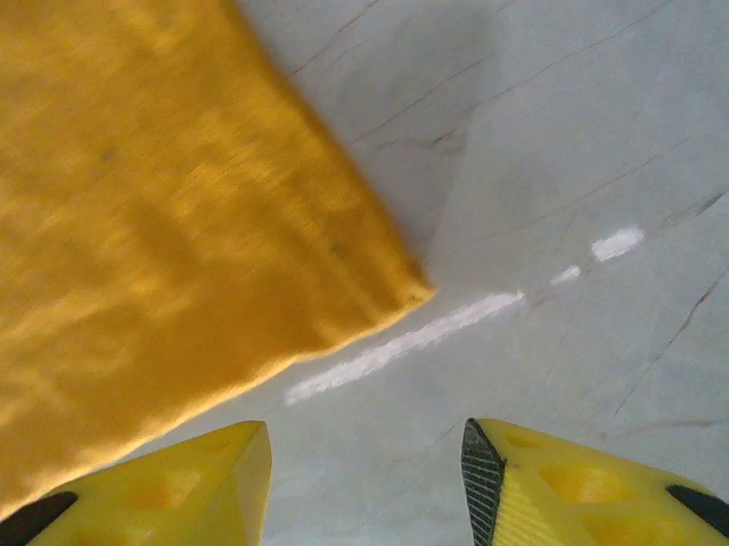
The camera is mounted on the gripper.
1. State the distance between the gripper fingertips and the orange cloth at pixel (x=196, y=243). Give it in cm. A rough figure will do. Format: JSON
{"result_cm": 7}
